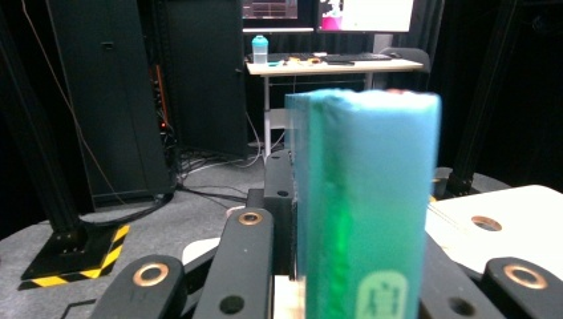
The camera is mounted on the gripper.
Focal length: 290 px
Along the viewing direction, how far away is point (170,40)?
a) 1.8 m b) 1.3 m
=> a
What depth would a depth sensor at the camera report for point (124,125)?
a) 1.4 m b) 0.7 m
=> a
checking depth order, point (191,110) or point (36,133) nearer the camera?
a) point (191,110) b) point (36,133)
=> b
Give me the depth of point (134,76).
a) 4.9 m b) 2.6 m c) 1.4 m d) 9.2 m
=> c
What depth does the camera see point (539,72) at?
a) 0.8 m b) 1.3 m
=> b
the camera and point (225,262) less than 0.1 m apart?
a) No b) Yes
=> b
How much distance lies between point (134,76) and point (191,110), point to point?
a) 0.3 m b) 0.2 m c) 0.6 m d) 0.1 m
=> c
